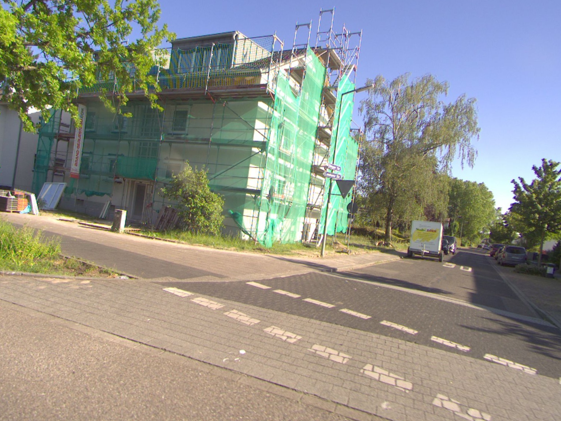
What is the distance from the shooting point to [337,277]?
10.1m

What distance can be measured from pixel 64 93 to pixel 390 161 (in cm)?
2686

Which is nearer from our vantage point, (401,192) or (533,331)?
(533,331)

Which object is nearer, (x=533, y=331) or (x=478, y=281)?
(x=533, y=331)

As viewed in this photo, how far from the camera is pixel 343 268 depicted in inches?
502

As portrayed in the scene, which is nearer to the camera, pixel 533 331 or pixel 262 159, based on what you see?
pixel 533 331

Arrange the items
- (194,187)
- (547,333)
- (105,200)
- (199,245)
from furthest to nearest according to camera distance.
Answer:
(105,200) > (194,187) > (199,245) > (547,333)

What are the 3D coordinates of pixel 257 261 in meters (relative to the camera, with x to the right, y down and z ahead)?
(-0.68, 1.43, 10.54)

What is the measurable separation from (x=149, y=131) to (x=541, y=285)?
20589mm

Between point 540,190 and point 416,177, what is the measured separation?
379 inches

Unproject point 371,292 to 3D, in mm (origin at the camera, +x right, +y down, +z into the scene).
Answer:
(2059, 1794, 8320)

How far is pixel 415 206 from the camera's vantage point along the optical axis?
32.9 m

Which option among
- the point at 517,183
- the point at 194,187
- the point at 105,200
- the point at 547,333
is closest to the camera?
the point at 547,333

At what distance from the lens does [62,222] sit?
1418 cm

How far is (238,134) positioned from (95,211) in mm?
10666

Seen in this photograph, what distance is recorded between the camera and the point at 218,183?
675 inches

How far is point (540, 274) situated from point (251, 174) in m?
20.8

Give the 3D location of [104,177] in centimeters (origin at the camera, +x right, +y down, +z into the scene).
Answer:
(-1042, -188, 2098)

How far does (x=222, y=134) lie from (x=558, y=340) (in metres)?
14.3

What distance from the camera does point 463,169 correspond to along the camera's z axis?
112ft

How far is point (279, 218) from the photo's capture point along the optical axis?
65.4ft

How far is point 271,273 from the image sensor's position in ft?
28.9

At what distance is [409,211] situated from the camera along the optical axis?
106 feet
